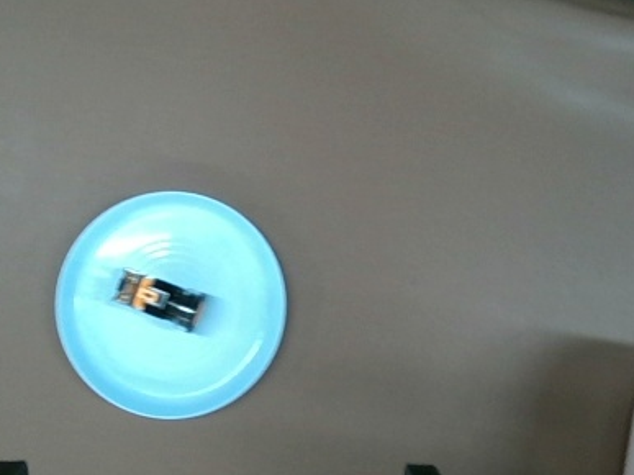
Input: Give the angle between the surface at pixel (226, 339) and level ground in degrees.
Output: 3°
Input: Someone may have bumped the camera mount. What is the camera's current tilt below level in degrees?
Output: 81°
